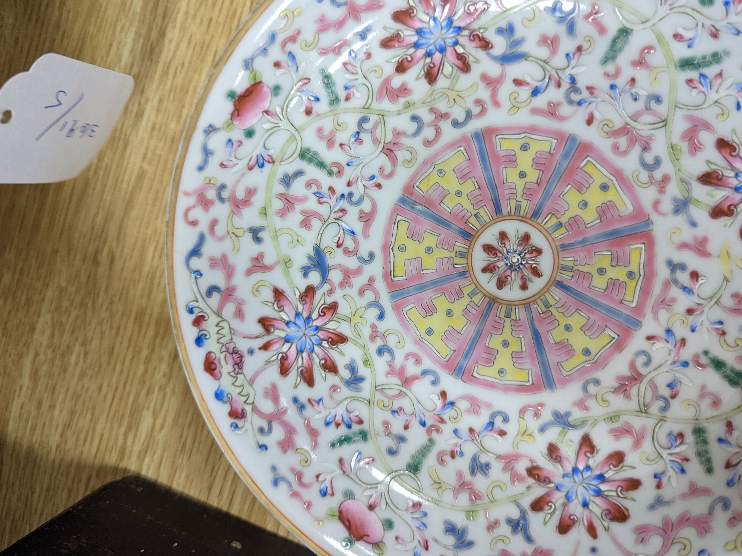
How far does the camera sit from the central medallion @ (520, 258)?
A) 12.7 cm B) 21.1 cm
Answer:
B)
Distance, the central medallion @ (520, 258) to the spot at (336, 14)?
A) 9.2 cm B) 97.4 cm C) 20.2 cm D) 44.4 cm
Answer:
A)
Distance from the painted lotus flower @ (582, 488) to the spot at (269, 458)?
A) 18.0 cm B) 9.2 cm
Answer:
B)
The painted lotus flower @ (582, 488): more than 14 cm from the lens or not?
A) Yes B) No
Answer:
A)
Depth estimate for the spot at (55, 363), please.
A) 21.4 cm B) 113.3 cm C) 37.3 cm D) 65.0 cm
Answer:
A)
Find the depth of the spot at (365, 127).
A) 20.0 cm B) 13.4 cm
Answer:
A)
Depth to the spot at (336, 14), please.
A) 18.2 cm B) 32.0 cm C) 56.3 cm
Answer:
A)
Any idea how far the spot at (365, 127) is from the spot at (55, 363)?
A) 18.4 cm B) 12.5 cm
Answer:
B)
